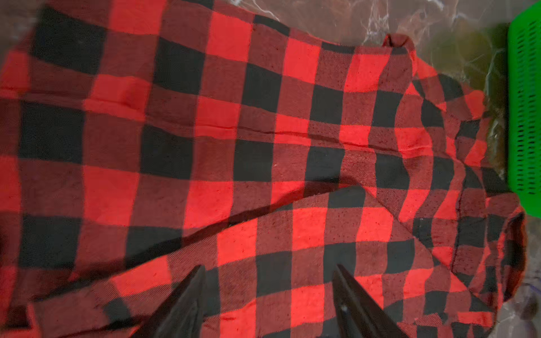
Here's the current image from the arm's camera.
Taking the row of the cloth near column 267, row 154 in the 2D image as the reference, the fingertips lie below it.
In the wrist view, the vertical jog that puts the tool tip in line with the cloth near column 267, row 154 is 1.2 centimetres up.
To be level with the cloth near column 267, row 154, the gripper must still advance 11.9 centimetres.
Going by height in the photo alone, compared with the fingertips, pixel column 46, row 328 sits lower.
